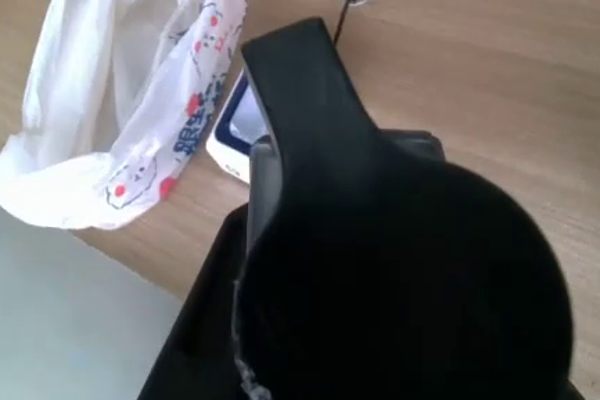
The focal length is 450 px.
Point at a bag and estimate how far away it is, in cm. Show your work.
Location: (133, 51)
Edge pixels: (31, 70), (201, 131)
Size in the image = sqrt((201 - 31)^2 + (131 - 70)^2) = 181 px
True size: about 20.6 cm
Distance = focal length * true size / size in the image = 450 * 20.6 / 181 = 51.2 cm
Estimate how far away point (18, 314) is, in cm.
145.6
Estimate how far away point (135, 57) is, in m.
0.554
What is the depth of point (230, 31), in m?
0.497
